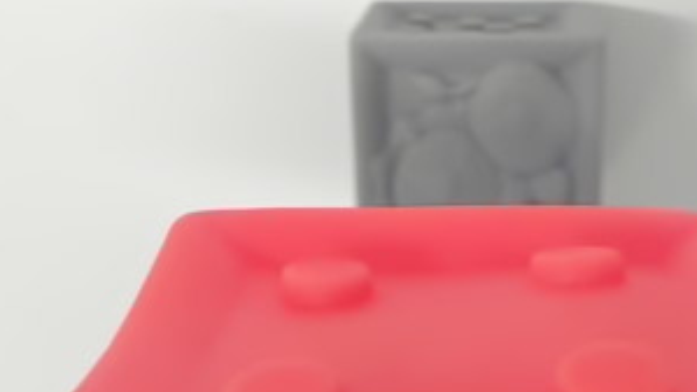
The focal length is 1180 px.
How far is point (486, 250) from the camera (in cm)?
10.2
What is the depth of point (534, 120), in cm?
24.7
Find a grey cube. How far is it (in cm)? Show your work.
Pixel: (474, 92)
Endpoints: (355, 102), (600, 102)
Size in pixels = 600 - 355 = 245 px
Actual size ≈ 5.1 cm
Depth = focal length * actual size / size in pixels = 1180 * 5.1 / 245 = 24.6 cm
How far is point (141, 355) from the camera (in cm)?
8.4
